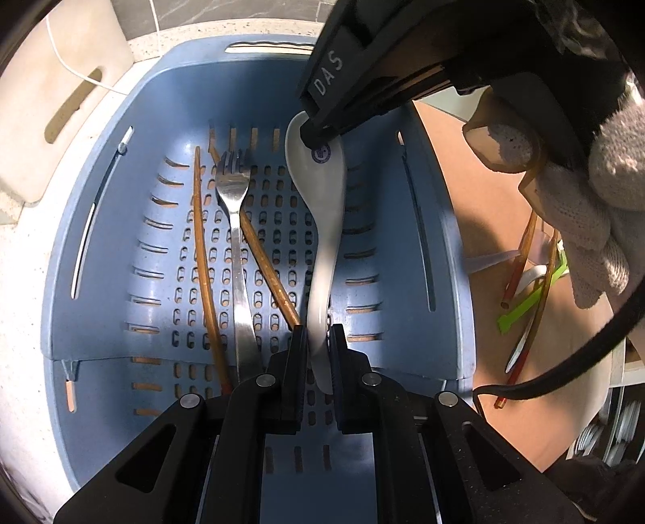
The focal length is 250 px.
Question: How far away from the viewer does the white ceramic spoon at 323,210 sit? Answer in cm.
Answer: 14.7 centimeters

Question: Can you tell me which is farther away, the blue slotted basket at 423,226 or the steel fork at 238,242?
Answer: the steel fork

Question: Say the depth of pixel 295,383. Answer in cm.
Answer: 7.9 centimeters

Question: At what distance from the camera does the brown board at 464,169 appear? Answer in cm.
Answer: 18.6 centimeters

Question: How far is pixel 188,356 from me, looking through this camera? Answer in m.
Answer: 0.127 meters

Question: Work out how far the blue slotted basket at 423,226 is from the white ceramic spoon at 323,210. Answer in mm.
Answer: 63 millimeters

